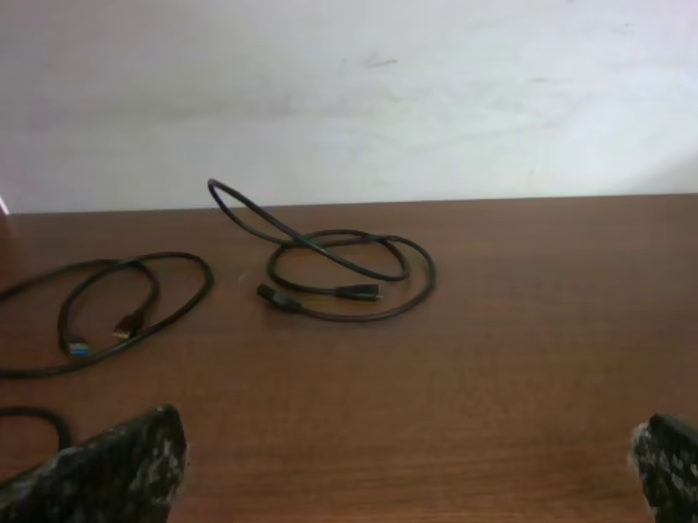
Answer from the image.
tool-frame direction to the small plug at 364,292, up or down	down
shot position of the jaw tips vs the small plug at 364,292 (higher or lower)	lower
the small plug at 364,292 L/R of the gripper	left
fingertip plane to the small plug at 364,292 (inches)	12.4
